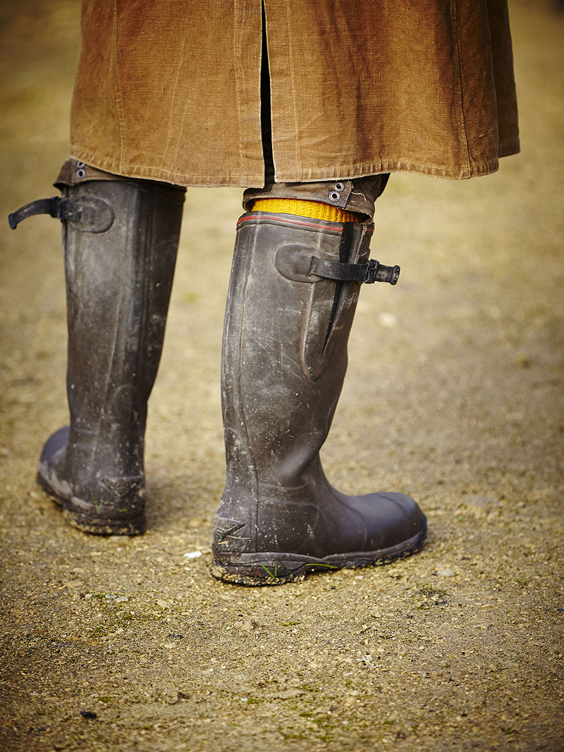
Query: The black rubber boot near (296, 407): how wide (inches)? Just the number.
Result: 4.9
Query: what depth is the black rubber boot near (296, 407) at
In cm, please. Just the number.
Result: 121.6
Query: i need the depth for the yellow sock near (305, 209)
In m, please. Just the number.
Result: 1.167
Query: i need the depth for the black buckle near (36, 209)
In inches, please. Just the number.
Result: 51.6
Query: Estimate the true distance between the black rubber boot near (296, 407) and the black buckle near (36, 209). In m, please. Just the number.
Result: 0.400
